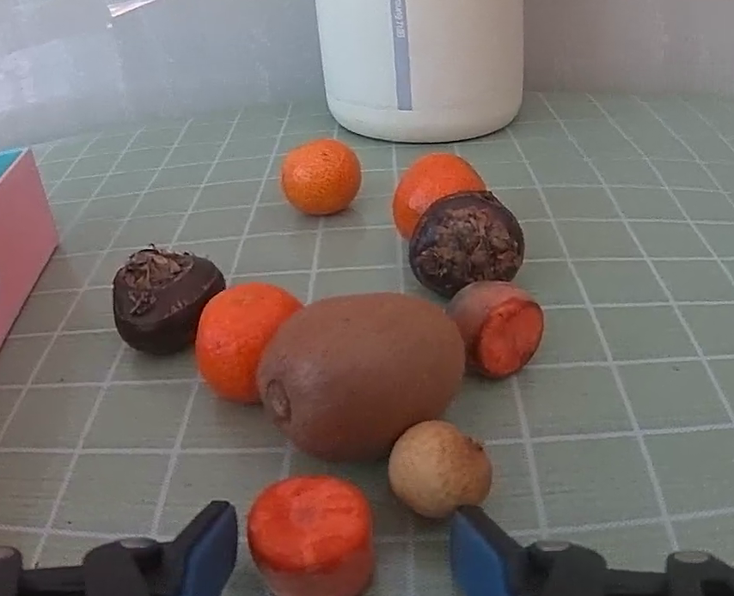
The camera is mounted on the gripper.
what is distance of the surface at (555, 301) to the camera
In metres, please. I'd estimate 0.248 m.
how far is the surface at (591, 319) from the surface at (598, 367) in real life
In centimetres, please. Roughly 2.7 cm.
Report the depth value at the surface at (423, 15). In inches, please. 13.2 in from the camera.
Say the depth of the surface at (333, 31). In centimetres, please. 37.0 cm or so.
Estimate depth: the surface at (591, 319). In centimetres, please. 23.7 cm from the camera.
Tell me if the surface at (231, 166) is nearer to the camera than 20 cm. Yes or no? no
